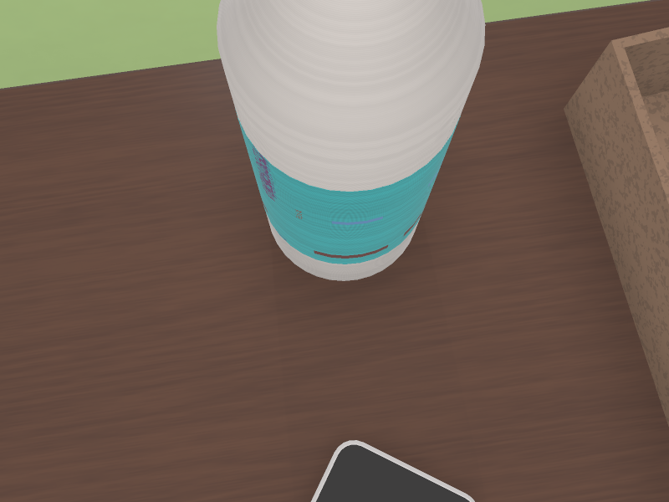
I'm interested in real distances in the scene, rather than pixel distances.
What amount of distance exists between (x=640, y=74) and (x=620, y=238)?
78 mm

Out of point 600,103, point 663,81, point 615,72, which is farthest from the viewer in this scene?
point 663,81

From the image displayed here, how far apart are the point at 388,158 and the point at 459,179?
0.19 metres

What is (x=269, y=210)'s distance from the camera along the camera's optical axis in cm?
34.3

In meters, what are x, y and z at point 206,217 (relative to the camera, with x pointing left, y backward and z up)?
(0.064, -0.414, 0.017)

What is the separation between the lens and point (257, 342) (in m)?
0.40

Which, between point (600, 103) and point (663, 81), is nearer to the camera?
point (600, 103)

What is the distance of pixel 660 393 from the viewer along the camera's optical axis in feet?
1.29

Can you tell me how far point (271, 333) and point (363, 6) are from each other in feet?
0.78

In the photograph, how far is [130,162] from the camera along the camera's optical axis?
420 millimetres

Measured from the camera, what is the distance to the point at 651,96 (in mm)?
426

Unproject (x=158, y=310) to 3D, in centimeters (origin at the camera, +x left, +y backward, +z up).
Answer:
(8.6, -40.3, -2.9)

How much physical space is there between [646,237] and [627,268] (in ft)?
0.10

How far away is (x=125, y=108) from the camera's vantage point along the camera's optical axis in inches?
16.80

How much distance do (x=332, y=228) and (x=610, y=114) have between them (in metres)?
0.15

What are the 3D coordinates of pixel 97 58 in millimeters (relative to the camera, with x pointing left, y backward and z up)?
(302, -1055, 245)

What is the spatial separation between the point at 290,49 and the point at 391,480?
236 millimetres

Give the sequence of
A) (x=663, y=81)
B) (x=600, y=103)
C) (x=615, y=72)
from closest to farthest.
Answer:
(x=615, y=72) → (x=600, y=103) → (x=663, y=81)

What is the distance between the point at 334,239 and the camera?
32.4 centimetres

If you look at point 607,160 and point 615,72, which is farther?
point 607,160

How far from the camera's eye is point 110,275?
0.41 meters

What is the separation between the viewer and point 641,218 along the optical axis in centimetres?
36.6

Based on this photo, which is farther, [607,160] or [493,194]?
[493,194]
